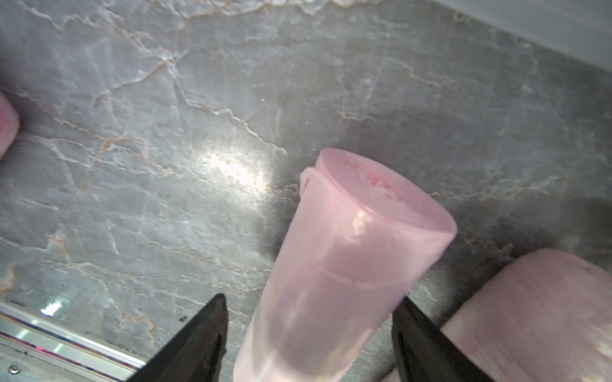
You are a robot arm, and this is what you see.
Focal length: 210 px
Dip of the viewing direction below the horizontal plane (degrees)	66
